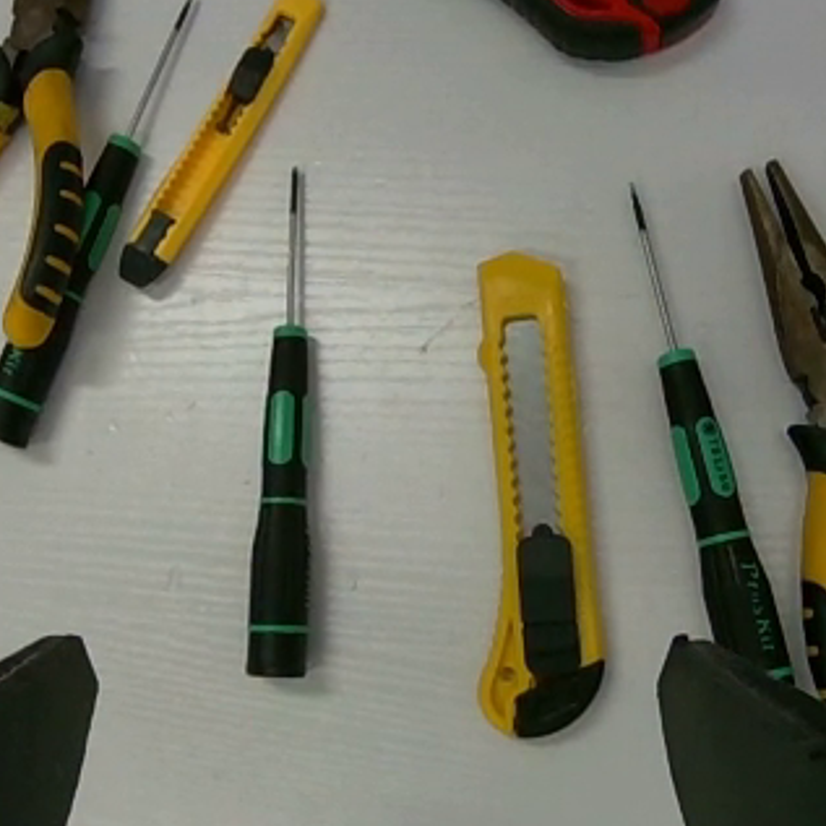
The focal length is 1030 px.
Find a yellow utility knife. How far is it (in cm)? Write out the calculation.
Position in the image: (543, 676)
Edge pixels: (541, 261), (541, 736)
Span in the image = 736 − 261 = 475 px
Real span ≈ 12.3 cm
Depth = focal length × real span ÷ span in the image = 1030 × 12.3 ÷ 475 = 26.7 cm
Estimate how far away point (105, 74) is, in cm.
31.4
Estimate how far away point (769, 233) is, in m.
0.258
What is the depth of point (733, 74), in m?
0.270
